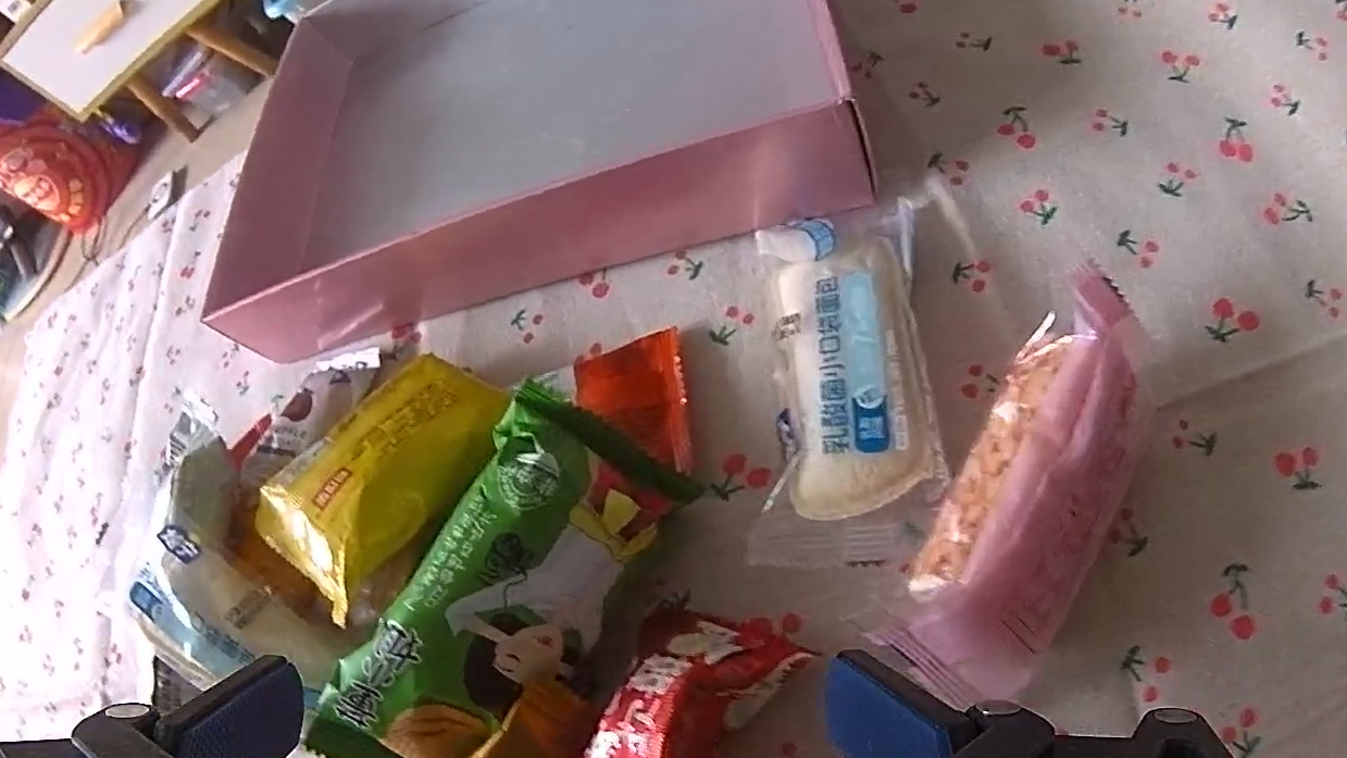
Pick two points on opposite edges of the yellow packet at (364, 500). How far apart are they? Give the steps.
Real size ~ 8.2 cm
Edge pixels: (292, 567), (492, 385)
Size in pixels = sqrt((492 - 292)**2 + (567 - 385)**2) = 270 px
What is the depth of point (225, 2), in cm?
100.1
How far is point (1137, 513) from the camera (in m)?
0.160
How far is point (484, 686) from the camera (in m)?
0.190
